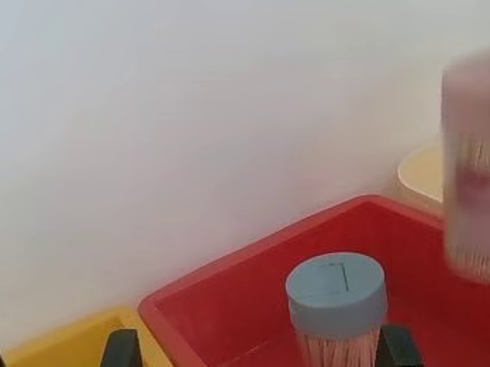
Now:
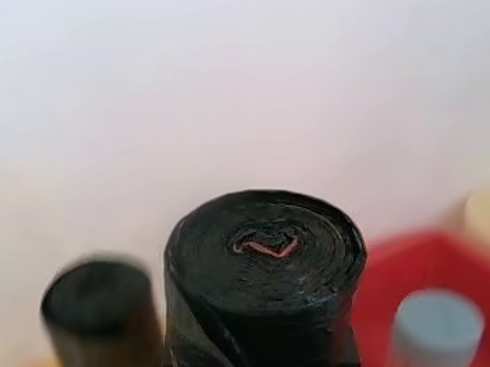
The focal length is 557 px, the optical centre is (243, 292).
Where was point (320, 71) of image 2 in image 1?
[157, 36]
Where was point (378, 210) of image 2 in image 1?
[282, 184]
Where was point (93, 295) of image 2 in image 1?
out of view
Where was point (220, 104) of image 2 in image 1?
[43, 84]
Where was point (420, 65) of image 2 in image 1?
[284, 18]
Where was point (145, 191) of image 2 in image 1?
out of view
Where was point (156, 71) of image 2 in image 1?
out of view
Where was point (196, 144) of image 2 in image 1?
[26, 129]
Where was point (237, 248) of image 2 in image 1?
moved
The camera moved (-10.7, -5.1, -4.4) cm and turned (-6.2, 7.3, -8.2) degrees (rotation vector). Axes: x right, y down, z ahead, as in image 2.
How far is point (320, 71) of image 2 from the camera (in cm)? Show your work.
In image 1: (157, 36)
Lens distortion: small
Corrected for the turn = (157, 36) rotated by (6.2, -7.3, 8.2) degrees = (121, -65)
Disparity in x = 121 − 320 = -199 px
Pixels from centre = 121 − 243 = -122 px
Depth = (focal length × move right − pixels from centre × move ahead) ÷ disparity = (557 × (-10.7) − (-122) × (-4.4)) ÷ (-199) = (-5959.9 − 536.8) ÷ (-199) = -6496.7 ÷ (-199) = 32.6 cm
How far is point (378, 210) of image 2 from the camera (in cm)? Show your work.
In image 1: (282, 184)
Lens distortion: small
Corrected for the turn = (282, 184) rotated by (6.2, -7.3, 8.2) degrees = (231, 122)
Disparity in x = 231 − 378 = -147 px
Pixels from centre = 231 − 243 = -12 px
Depth = (focal length × move right − pixels from centre × move ahead) ÷ disparity = (557 × (-10.7) − (-12) × (-4.4)) ÷ (-147) = (-5959.9 − 52.8) ÷ (-147) = -6012.7 ÷ (-147) = 40.9 cm
